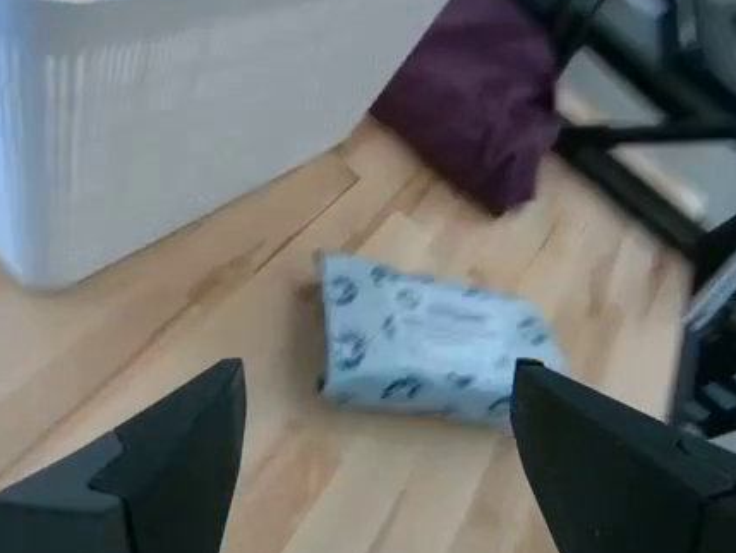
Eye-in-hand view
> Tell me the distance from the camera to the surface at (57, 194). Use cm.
about 24.8 cm
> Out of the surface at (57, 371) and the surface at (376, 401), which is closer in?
the surface at (57, 371)
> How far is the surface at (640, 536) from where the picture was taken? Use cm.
about 7.0 cm
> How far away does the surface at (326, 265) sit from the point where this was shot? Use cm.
about 39.9 cm
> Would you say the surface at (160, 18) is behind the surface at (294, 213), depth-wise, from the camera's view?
no
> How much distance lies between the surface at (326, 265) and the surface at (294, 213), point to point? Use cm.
about 9.1 cm
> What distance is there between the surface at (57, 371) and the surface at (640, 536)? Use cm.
about 32.8 cm
